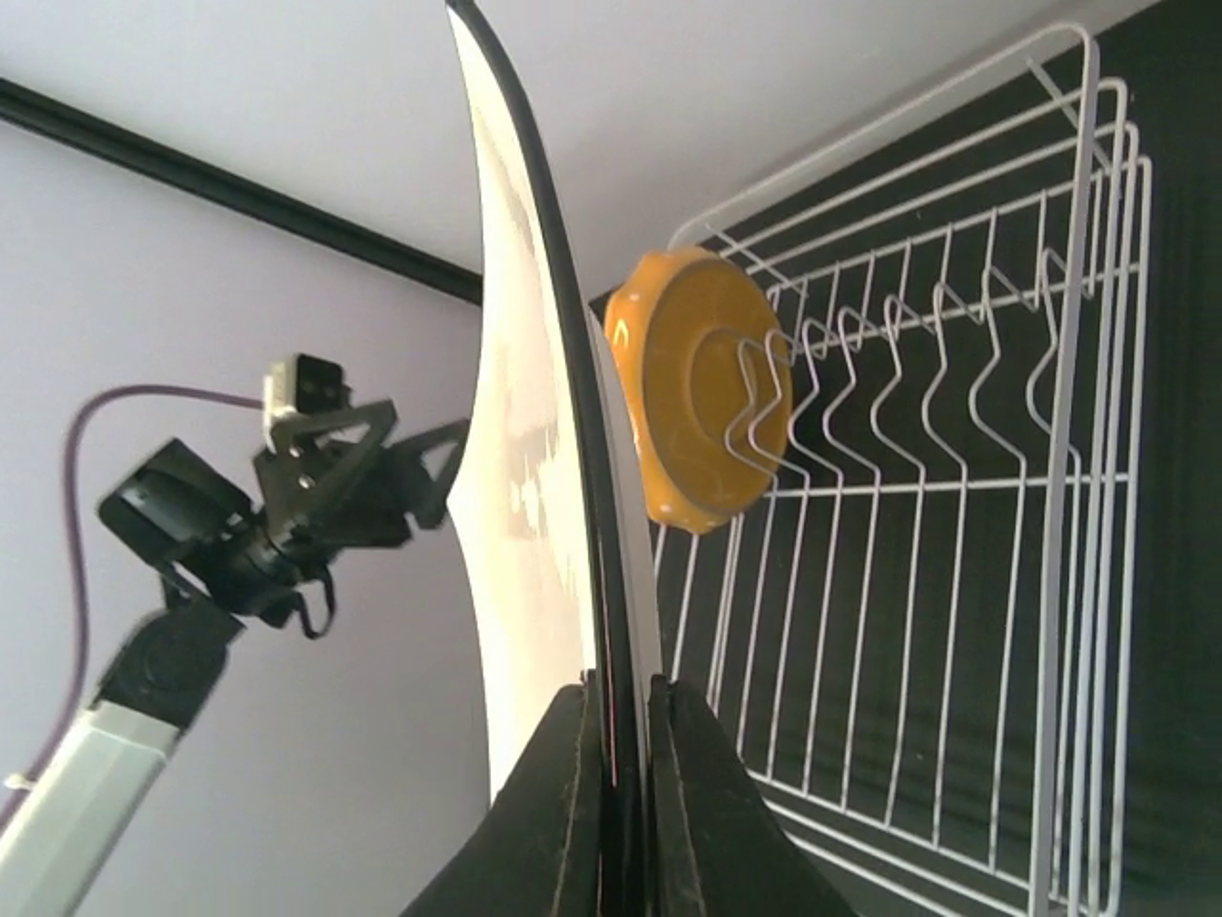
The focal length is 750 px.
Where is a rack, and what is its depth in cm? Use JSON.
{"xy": [905, 631], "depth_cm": 44.8}
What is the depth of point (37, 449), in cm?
69.9
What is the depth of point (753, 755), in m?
0.526
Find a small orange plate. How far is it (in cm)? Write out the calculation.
Location: (690, 325)
Edge pixels: (675, 251), (738, 513)
Size in pixels = √((738 - 675)² + (513 - 251)²) = 269 px
Physical size ≈ 17.9 cm
Depth = focal length × physical size / size in pixels = 750 × 17.9 / 269 = 49.9 cm
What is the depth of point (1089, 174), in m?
0.417
